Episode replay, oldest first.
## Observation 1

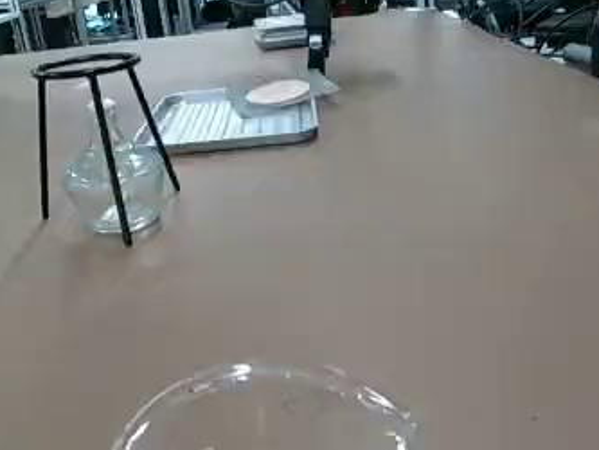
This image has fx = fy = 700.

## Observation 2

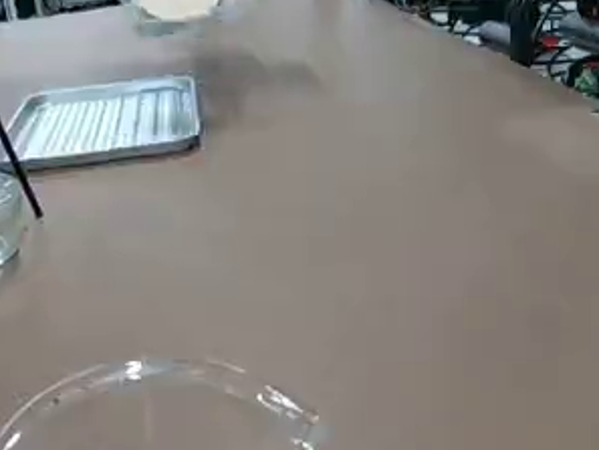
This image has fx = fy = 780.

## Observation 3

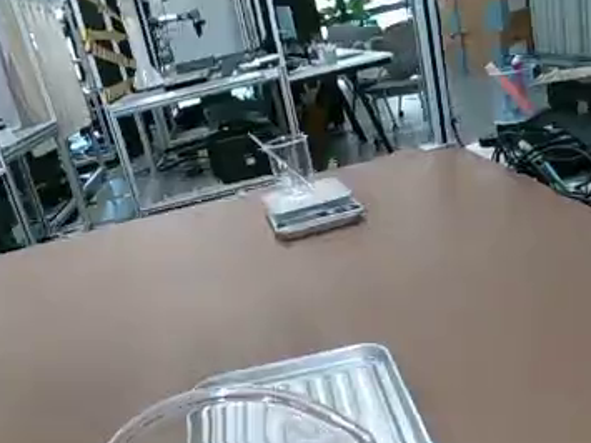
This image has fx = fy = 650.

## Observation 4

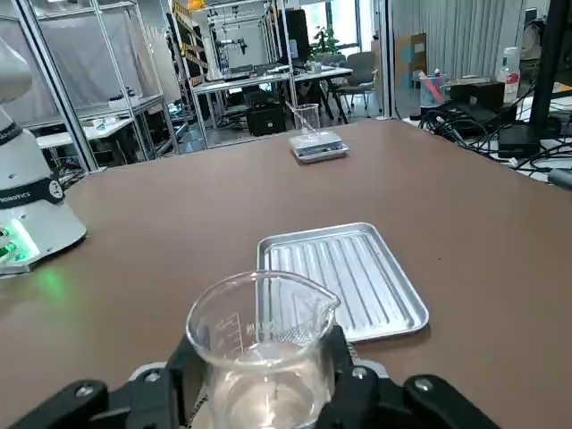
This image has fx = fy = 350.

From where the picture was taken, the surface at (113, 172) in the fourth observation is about 1.249m away.
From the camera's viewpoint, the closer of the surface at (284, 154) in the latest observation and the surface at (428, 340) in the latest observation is the surface at (428, 340) in the latest observation.
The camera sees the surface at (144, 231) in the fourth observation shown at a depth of 0.738m.
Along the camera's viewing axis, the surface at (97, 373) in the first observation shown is 0.363m out.
